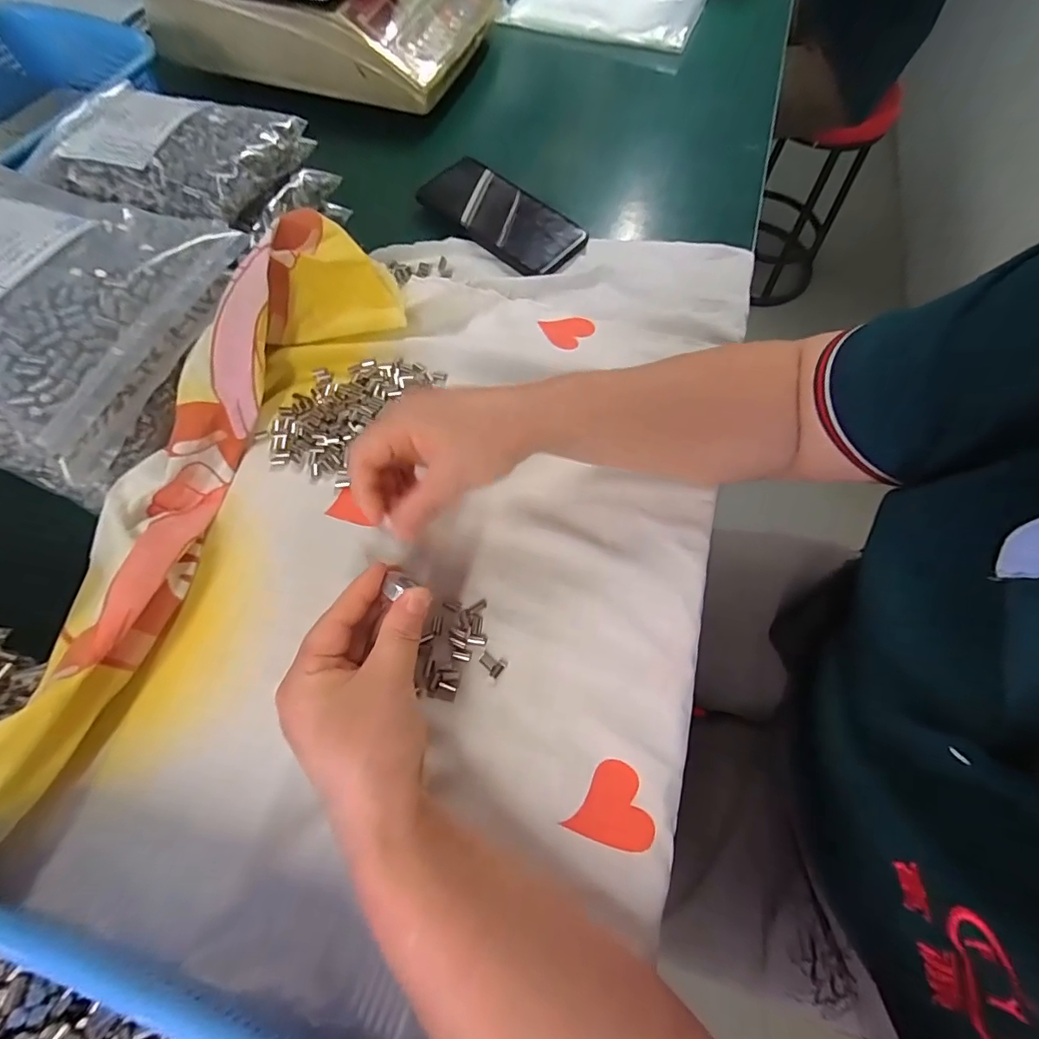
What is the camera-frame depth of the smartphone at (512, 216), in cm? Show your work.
Edges: (436, 175), (567, 261)
Physical size across the line of sight ≈ 15.0 cm
Apparent size = √((567 − 436)² + (261 − 175)²) = 157 px
Focal length ≈ 510 px
Distance = focal length × physical size / apparent size = 510 × 15.0 / 157 = 48.7 cm
